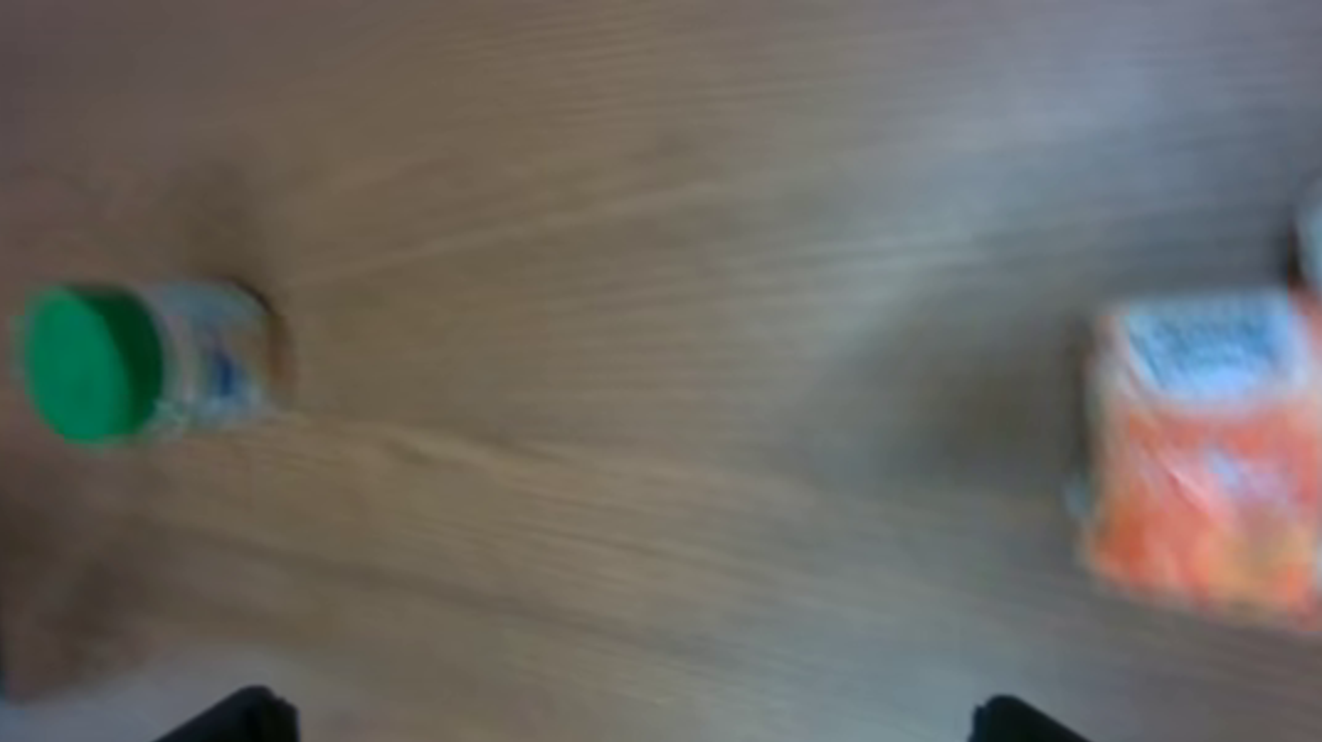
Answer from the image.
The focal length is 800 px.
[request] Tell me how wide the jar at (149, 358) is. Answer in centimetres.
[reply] 6.5 cm
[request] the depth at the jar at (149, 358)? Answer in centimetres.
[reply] 33.0 cm
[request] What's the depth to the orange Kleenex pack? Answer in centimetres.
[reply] 19.2 cm
